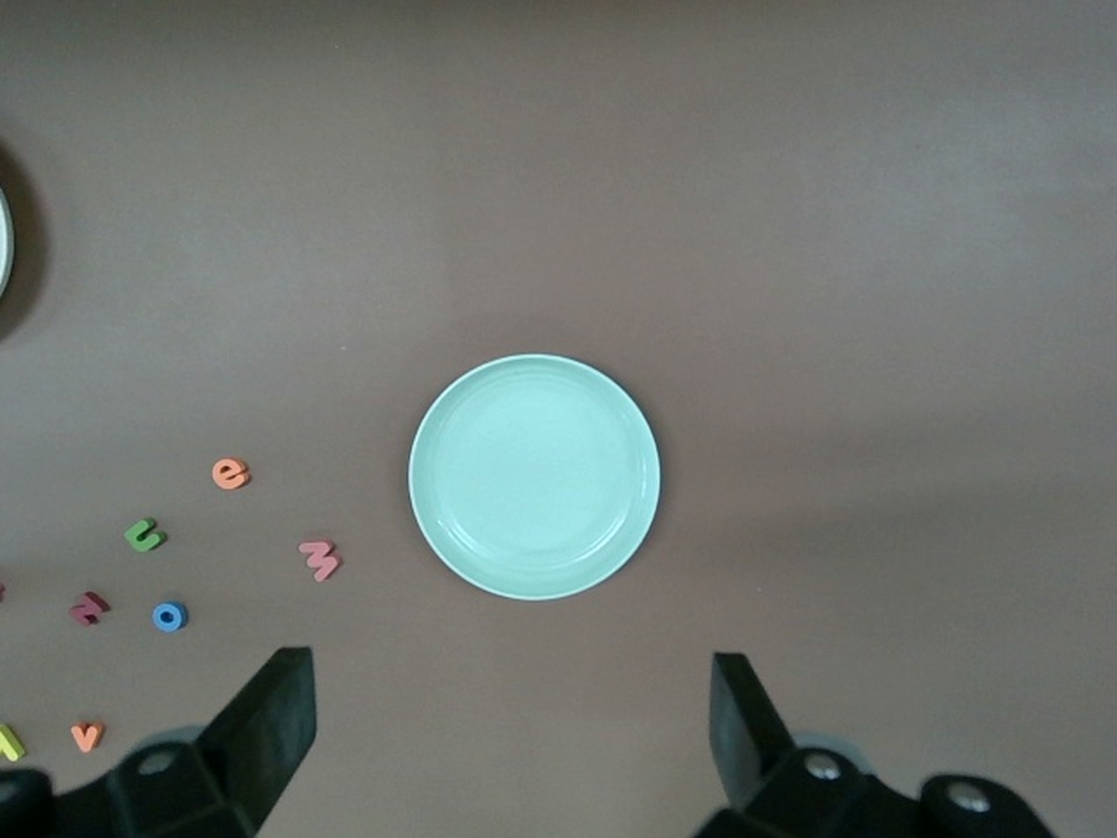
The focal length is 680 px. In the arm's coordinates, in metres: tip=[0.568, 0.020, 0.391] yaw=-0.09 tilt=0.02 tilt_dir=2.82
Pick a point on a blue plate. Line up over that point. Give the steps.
Blue plate: pixel (533, 475)
Going straight down, the gripper lands at: (556, 442)
Error right in the image ≈ -0.020 m
Error up in the image ≈ -0.027 m
Image right, in the arm's axes = (cos(yaw), sin(yaw)) = (cos(-0.09), sin(-0.09)) = (0.996, -0.090)
Image up, in the arm's axes = (-sin(yaw), cos(yaw)) = (0.090, 0.996)
Move = error right × image right + error up × image up = -0.020 × (0.996, -0.090) + (-0.027) × (0.090, 0.996) = (-0.022, -0.025) m
Target = tip + move = (0.568, 0.020) + (-0.022, -0.025) = (0.546, -0.005) m
Distance to move = √((-0.022)² + (-0.025)²) = 0.033 m
Lined up before moving (within 0.02 m)? 0.033 ≥ 0.02, so no
